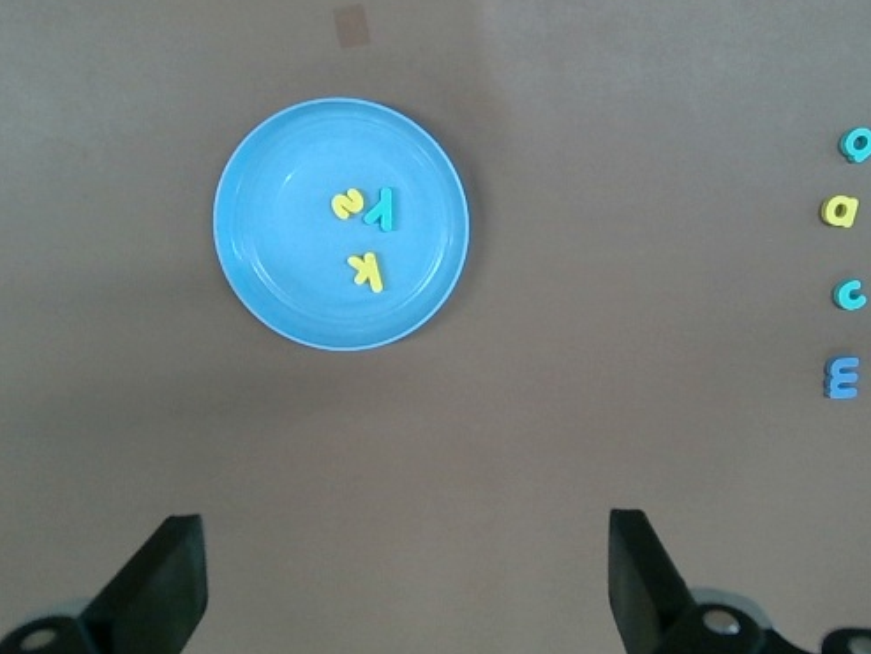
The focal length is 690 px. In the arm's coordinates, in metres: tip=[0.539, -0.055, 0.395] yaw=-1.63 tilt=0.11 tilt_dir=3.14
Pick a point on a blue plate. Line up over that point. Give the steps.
Blue plate: pixel (293, 245)
Going straight down, the gripper lands at: (437, 249)
Gap right in the image ≈ -0.117 m
Gap up in the image ≈ 0.005 m
Image right, in the arm's axes = (cos(yaw), sin(yaw)) = (cos(-1.63), sin(-1.63)) = (-0.059, -0.998)
Image up, in the arm's axes = (-sin(yaw), cos(yaw)) = (0.998, -0.059)
Move = gap right × image right + gap up × image up = -0.117 × (-0.059, -0.998) + 0.005 × (0.998, -0.059) = (0.012, 0.116) m
New position = tip + move = (0.539, -0.055) + (0.012, 0.116) = (0.551, 0.061) m
Length of the move = √(0.012² + 0.116²) = 0.117 m
Lined up to begin with (within 0.02 m)? 0.117 ≥ 0.02, so no
